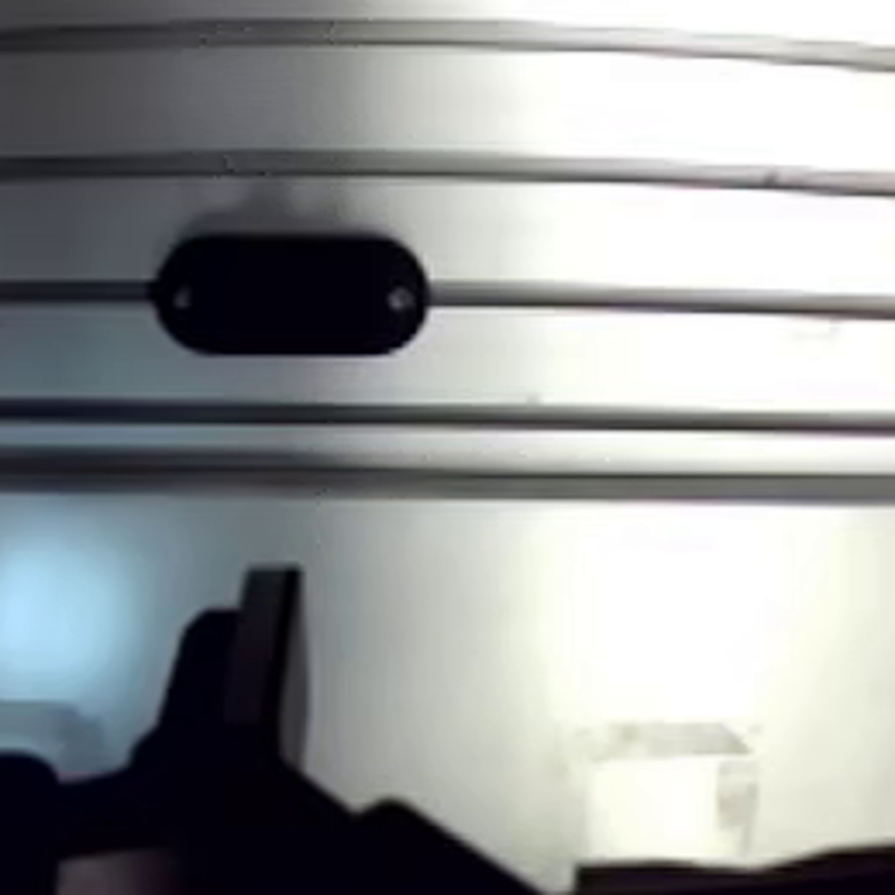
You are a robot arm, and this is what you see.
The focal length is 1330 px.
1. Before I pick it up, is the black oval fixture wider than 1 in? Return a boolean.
True
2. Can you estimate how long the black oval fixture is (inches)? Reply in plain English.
It's about 4 in long.
